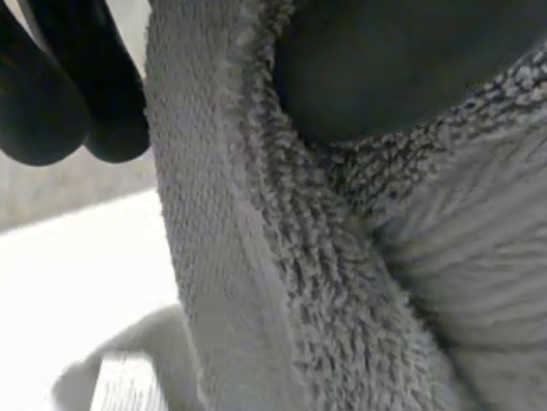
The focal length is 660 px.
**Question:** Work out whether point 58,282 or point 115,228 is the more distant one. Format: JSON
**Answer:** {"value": "point 115,228"}

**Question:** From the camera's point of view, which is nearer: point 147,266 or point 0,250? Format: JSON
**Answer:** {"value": "point 147,266"}

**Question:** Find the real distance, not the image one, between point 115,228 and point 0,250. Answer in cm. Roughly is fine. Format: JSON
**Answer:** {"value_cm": 9}

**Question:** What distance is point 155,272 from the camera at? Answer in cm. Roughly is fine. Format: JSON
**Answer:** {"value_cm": 43}

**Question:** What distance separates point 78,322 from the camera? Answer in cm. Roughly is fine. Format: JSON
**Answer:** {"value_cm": 39}

